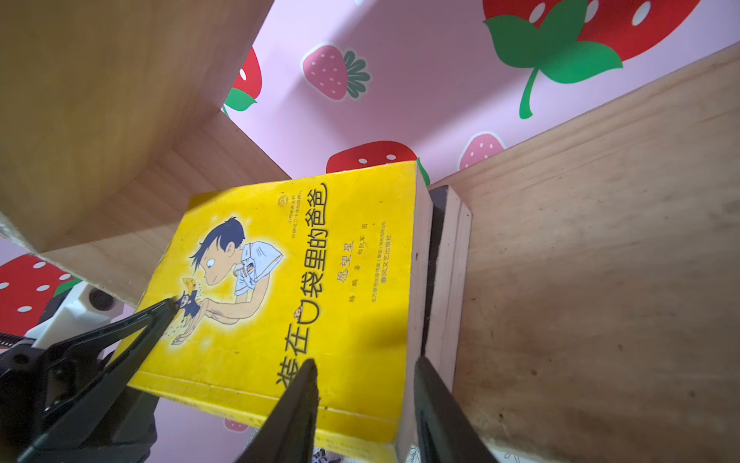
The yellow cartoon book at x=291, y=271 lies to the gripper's left.
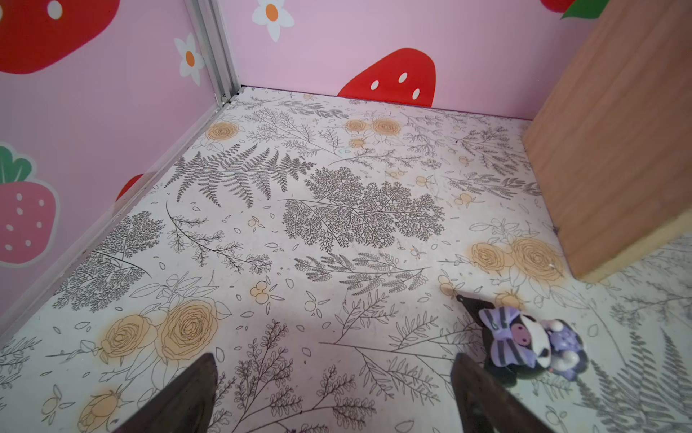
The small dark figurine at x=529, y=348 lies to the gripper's right.
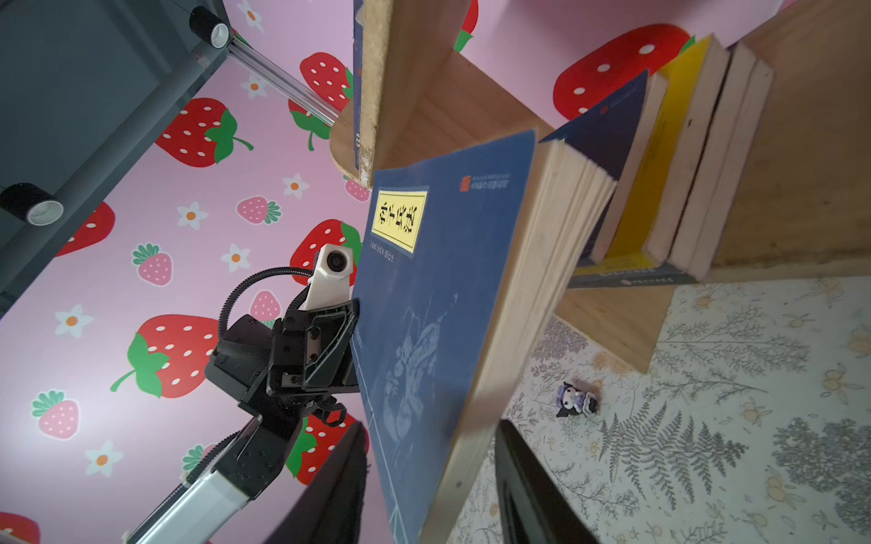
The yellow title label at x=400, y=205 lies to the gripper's left.
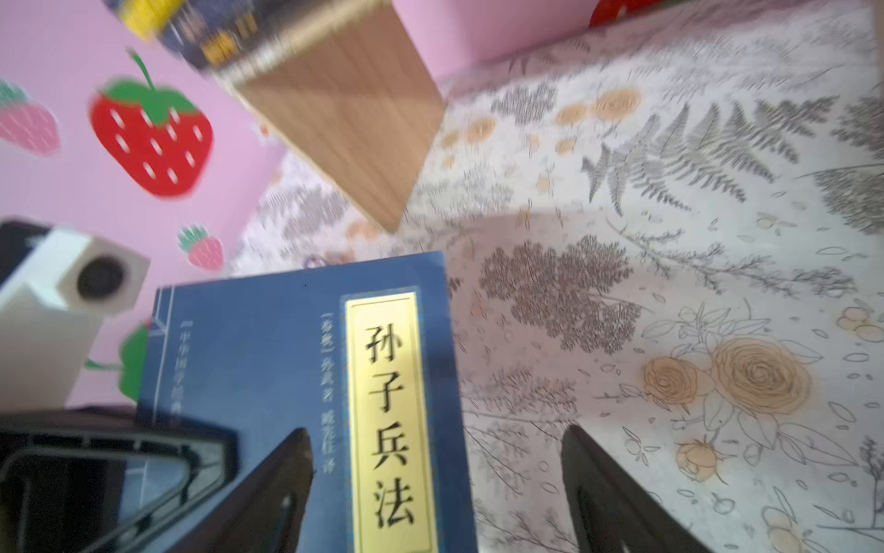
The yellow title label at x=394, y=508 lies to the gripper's left.
